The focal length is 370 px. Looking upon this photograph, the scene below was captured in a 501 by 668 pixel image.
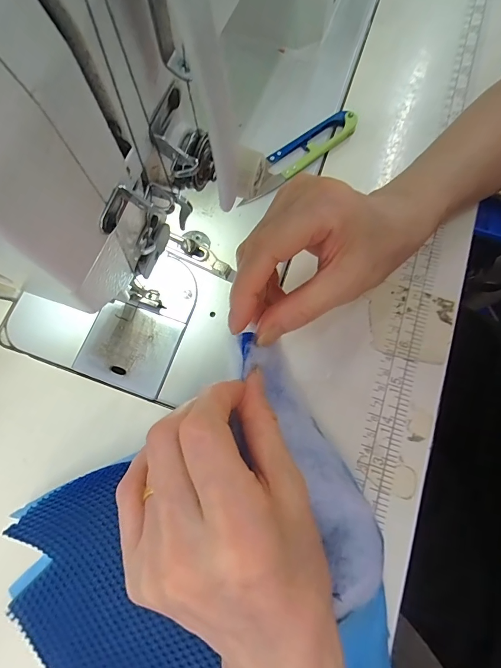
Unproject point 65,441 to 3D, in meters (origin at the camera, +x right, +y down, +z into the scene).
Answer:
(-0.120, 0.069, 0.247)

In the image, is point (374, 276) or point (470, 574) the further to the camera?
point (470, 574)

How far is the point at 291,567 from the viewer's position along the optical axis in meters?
0.14

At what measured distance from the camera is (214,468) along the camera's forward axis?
13.4 cm

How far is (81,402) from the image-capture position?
252mm

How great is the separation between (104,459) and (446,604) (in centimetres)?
34.0

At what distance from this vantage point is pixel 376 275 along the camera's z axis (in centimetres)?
19.9

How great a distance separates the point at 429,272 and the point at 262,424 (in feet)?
0.58

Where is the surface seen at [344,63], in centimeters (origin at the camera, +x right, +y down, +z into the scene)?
(8.7, -25.0, 33.1)

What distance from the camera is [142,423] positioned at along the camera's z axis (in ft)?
0.80

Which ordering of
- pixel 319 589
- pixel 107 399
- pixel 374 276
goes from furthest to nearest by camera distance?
pixel 107 399
pixel 374 276
pixel 319 589

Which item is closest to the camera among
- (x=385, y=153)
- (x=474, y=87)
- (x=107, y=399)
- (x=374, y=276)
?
(x=374, y=276)

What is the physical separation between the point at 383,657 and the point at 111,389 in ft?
0.69

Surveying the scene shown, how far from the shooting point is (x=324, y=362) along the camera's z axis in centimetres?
25.3

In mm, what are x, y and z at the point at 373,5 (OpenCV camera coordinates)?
(116, -309, 334)

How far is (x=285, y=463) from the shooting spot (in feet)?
0.55

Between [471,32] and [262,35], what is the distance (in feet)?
0.61

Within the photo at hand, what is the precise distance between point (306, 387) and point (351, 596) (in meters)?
0.11

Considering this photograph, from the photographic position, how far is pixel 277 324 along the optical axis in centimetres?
18.6

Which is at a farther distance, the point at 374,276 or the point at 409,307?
the point at 409,307

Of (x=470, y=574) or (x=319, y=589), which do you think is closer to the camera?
(x=319, y=589)

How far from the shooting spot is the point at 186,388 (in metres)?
0.25

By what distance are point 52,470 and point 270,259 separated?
194 mm
